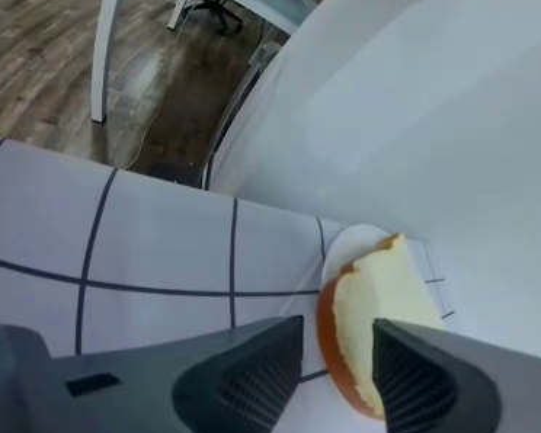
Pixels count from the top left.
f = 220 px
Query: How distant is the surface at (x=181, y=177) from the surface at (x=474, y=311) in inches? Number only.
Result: 39.9
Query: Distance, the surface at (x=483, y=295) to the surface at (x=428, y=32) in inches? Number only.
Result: 14.5
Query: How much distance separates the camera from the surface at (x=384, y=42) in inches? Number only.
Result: 8.5
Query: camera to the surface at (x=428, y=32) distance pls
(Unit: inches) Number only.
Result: 7.2
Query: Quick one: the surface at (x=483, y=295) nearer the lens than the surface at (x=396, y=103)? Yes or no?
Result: Yes.
